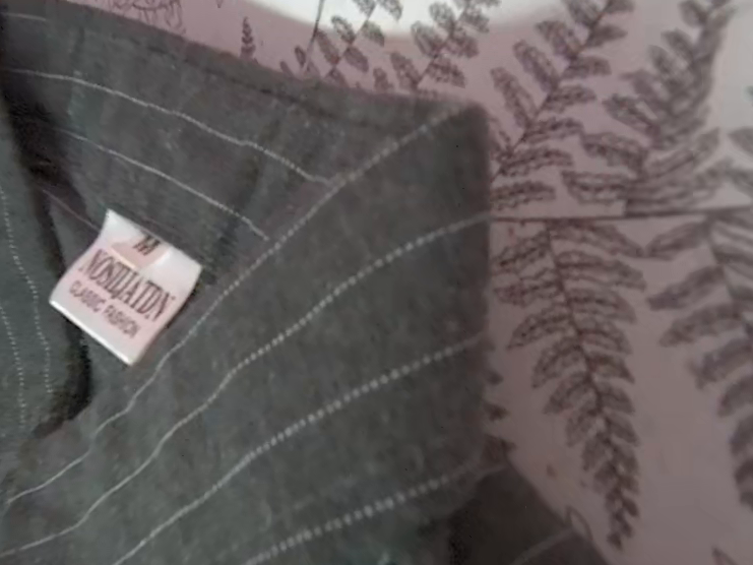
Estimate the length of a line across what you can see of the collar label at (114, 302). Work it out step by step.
Physical span ≈ 2.5 cm
Edges: (90, 337), (158, 239)
Apparent span = √((158 − 90)² + (337 − 239)²) = 119 px
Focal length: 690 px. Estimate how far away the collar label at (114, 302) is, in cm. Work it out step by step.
Depth = focal length × physical span / apparent span = 690 × 2.5 / 119 = 14.5 cm
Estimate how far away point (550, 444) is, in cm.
10.4
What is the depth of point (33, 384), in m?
0.171
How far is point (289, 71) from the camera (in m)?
0.140
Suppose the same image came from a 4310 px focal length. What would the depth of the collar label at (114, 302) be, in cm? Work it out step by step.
Depth = focal length × physical span / apparent span = 4310 × 2.5 / 119 = 90.5 cm
